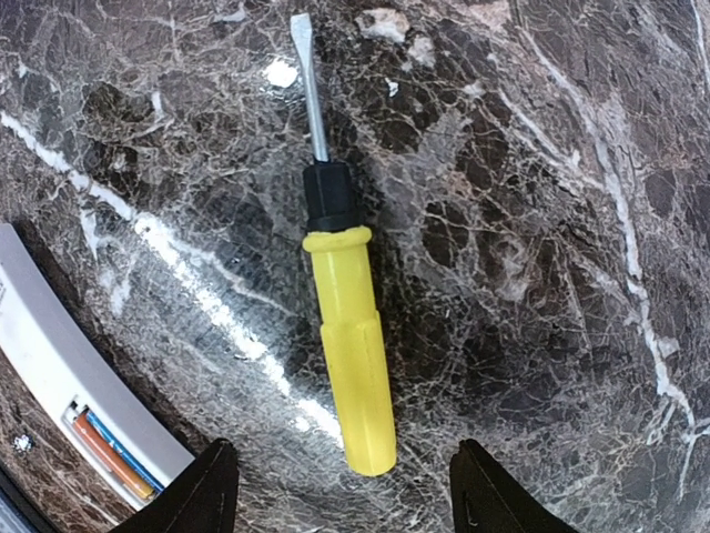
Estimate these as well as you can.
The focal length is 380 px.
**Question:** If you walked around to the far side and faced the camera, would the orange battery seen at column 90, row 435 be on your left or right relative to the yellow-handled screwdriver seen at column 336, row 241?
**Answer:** Right

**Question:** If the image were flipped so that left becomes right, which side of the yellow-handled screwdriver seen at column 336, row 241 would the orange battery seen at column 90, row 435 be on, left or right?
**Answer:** Right

